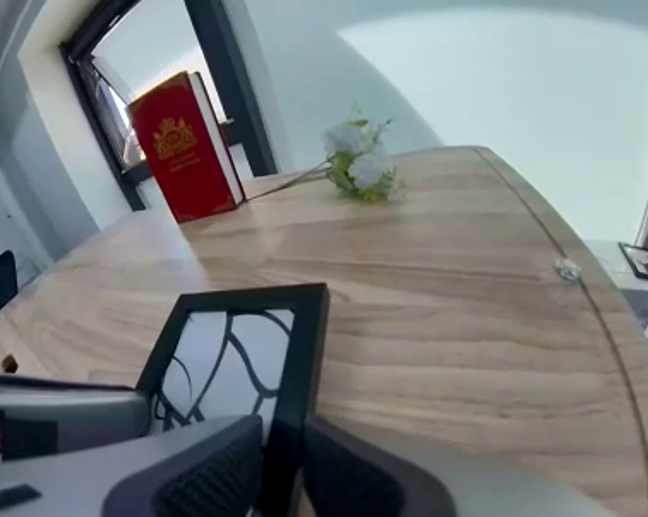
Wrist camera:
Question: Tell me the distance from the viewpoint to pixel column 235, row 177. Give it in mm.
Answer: ~484 mm

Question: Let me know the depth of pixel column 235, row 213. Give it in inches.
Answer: ~18.2 in

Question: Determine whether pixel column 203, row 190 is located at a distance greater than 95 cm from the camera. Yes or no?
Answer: no

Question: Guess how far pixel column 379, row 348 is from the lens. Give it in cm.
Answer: ~15.3 cm

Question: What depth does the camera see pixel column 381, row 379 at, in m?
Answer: ~0.135 m

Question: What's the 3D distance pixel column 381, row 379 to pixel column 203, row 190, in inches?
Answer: ~18.8 in

